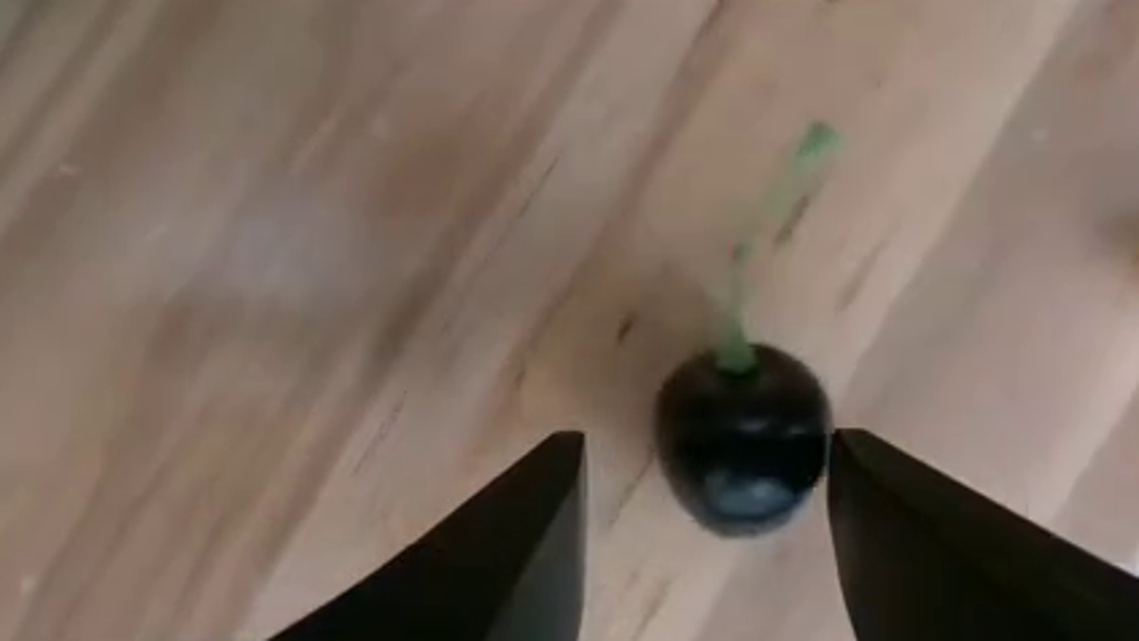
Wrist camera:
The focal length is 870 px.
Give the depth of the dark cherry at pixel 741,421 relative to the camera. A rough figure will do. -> That's 4 in.
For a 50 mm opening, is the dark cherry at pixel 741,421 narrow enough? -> yes
